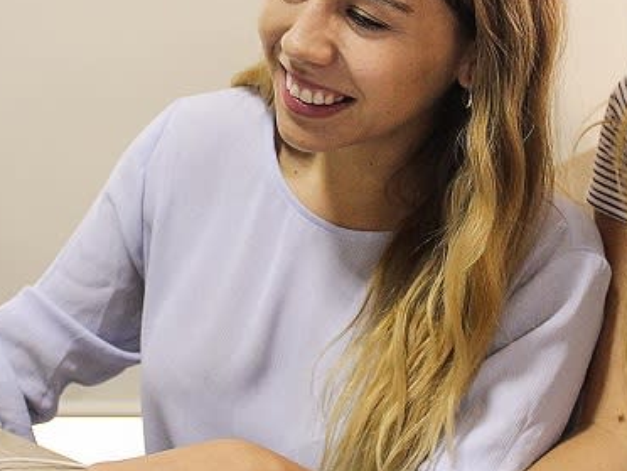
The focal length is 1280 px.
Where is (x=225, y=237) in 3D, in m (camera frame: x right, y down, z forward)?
(-0.08, 0.00, 1.20)

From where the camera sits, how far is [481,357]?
105 centimetres

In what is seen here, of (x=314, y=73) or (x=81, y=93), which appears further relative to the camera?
(x=81, y=93)

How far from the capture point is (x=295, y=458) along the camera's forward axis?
1124mm

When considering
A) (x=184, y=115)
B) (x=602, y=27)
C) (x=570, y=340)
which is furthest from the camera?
(x=602, y=27)

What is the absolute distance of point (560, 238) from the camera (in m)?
1.11

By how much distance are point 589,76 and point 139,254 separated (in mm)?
1040

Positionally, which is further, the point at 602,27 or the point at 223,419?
the point at 602,27

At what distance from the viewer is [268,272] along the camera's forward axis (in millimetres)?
1170

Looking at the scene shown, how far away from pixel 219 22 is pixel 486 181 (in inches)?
42.9

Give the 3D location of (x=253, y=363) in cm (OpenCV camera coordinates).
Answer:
(-5, 11, 115)

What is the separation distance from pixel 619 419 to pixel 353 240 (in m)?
0.28

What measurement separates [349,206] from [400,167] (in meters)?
0.06

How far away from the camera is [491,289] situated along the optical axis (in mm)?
1044

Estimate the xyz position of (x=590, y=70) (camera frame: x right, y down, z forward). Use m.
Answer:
(0.44, -0.26, 2.03)

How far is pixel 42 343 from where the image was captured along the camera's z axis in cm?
120

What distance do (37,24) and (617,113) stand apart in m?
1.14

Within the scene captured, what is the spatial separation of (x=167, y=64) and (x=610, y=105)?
3.31 feet

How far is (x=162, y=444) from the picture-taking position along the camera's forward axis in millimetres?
1225

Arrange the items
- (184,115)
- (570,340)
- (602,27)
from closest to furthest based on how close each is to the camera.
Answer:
1. (570,340)
2. (184,115)
3. (602,27)

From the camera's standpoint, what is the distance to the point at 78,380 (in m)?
1.24

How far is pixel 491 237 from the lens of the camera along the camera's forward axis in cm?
106

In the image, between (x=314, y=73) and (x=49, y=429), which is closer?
(x=314, y=73)
